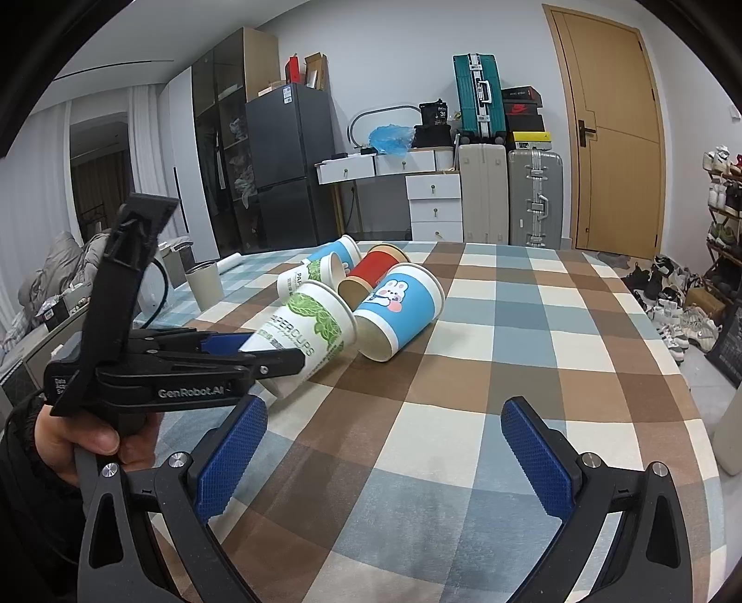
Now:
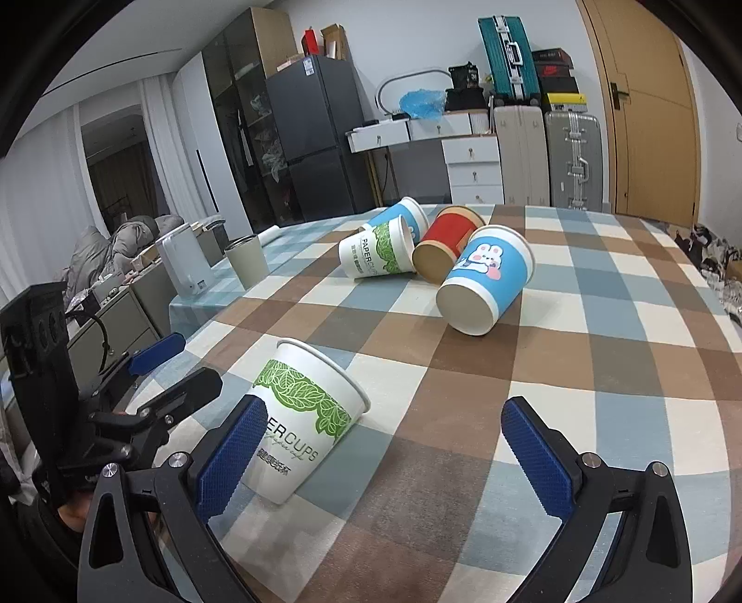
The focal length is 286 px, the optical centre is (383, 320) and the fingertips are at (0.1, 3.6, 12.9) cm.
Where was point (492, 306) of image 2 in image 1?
[390, 336]
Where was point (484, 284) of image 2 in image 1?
[384, 316]
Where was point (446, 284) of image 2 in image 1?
[354, 315]
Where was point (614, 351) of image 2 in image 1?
[516, 377]
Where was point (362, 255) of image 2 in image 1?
[296, 288]
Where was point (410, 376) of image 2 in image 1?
[317, 394]
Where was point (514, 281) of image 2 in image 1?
[418, 314]
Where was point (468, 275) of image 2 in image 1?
[371, 308]
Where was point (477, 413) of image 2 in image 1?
[366, 427]
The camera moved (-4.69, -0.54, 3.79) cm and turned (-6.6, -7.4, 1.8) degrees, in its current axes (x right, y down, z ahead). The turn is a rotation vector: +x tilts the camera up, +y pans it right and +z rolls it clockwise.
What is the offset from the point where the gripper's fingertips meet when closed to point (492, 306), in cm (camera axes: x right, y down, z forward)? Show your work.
In image 1: (390, 336)
Lens distortion: too large to triangulate
Estimated depth: about 21.3 cm
Right of the camera: about 8.6 cm
Down from the camera: about -1.1 cm
Offset = (right, down, depth) - fingertips = (8.6, -1.1, 21.3) - (0.1, 3.6, 12.9) = (8.5, -4.7, 8.4) cm
Between the fingers? no
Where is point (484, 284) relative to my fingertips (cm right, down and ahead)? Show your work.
In image 1: (384, 316)
Lens distortion: too large to triangulate
Estimated depth: about 21.5 cm
Right of the camera: about 8.0 cm
Down from the camera: about -2.8 cm
Offset = (right, down, depth) - fingertips = (8.0, -2.8, 21.5) - (0.1, 3.6, 12.9) = (7.9, -6.4, 8.6) cm
Between the fingers? no
